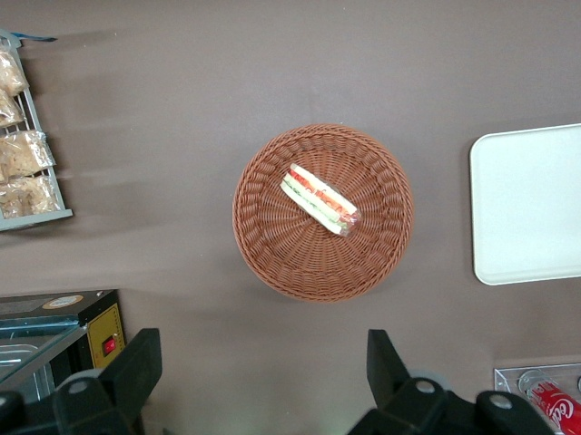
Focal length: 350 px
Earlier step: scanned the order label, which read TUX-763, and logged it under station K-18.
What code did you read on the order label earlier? TUX-763
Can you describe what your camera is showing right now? A wrapped sandwich sits in a round brown wicker basket on a grey table, with a white tray to the right, packaged food on a rack at the upper left, a black and yellow appliance at the lower left, a red can at the lower right and black gripper fingers at the bottom.
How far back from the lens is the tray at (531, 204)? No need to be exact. Close to 0.61 metres.
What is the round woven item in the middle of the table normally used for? Holding or serving food
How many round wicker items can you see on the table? One
